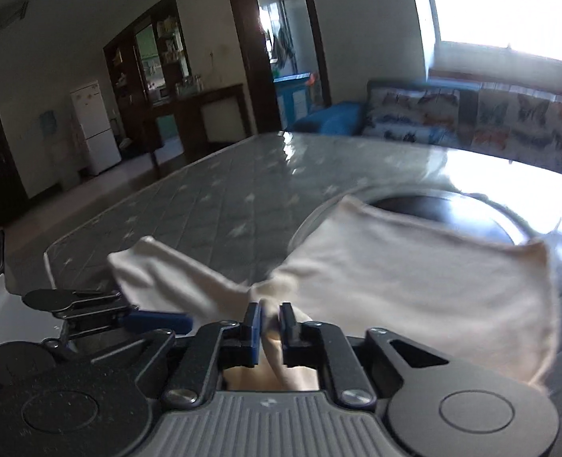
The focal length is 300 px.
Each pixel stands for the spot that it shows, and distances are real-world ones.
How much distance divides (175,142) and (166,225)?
4.485m

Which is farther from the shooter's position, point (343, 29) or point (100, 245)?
point (343, 29)

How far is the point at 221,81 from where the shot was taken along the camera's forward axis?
9.056ft

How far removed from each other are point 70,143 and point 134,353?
5.050 meters

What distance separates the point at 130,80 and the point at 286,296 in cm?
498.9

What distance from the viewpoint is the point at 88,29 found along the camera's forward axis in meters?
3.283

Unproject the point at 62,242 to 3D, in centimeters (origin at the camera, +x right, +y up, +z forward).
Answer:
(-43.5, -2.5, 47.5)

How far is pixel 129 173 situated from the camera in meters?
3.598

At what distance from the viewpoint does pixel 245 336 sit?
0.328ft

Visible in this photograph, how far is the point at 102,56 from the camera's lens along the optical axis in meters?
3.703

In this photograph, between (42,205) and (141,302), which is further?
(42,205)

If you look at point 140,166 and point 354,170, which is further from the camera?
point 140,166

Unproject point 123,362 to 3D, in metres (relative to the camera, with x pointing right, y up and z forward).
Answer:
(-0.045, -0.038, 0.070)

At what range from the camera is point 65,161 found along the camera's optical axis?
364.5 cm

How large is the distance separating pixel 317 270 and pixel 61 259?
439mm

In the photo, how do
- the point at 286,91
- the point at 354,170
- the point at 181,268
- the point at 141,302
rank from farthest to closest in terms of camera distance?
the point at 286,91 → the point at 354,170 → the point at 181,268 → the point at 141,302

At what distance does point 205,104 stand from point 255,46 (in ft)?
2.508

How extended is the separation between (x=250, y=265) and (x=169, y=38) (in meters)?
3.895

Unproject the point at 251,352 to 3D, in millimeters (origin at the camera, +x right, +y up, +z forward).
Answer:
(-10, -42, 94)

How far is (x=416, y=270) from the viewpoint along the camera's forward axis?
276mm

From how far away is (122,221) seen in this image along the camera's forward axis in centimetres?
50.0

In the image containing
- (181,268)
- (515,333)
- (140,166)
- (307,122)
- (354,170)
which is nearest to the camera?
(515,333)

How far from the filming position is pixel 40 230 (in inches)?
101.02
